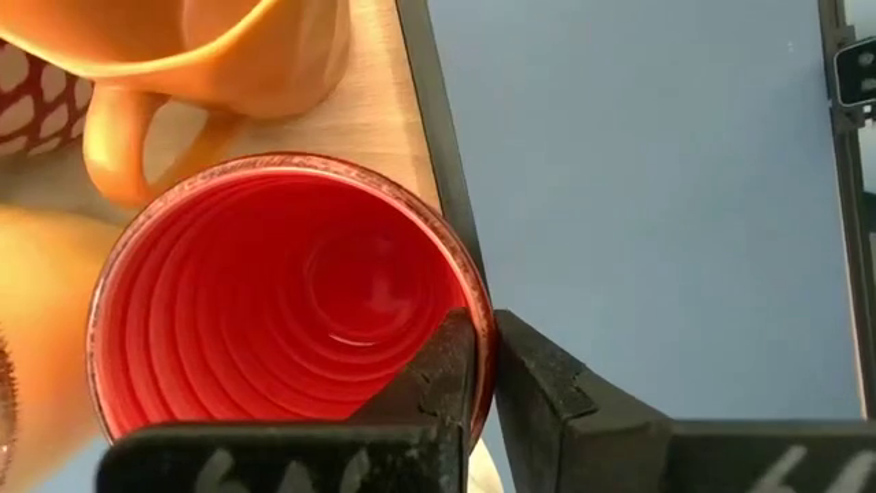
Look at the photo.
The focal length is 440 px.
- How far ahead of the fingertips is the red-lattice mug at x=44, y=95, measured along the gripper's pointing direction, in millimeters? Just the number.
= 57
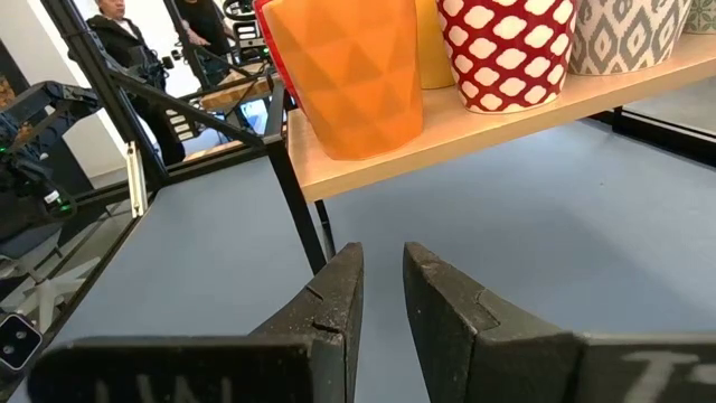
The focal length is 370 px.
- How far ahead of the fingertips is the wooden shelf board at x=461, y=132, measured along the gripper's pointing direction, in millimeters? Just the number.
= 128
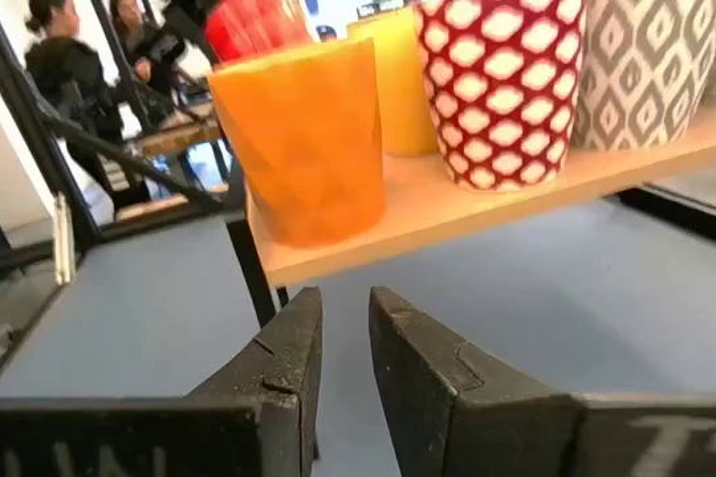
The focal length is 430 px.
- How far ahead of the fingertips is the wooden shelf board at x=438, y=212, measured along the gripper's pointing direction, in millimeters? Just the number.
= 128
